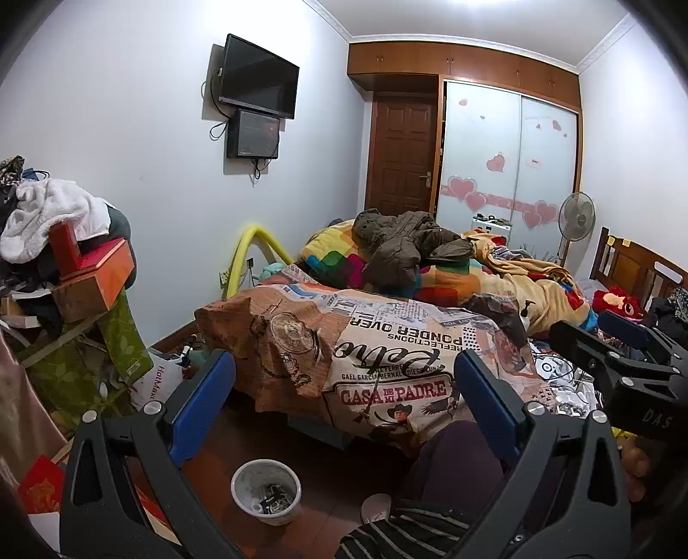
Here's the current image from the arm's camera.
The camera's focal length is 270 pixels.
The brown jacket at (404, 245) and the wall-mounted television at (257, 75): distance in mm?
1323
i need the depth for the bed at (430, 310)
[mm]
839
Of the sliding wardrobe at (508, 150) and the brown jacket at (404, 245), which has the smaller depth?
brown jacket
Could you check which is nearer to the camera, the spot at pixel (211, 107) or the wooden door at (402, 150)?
spot at pixel (211, 107)
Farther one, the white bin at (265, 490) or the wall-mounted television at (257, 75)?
wall-mounted television
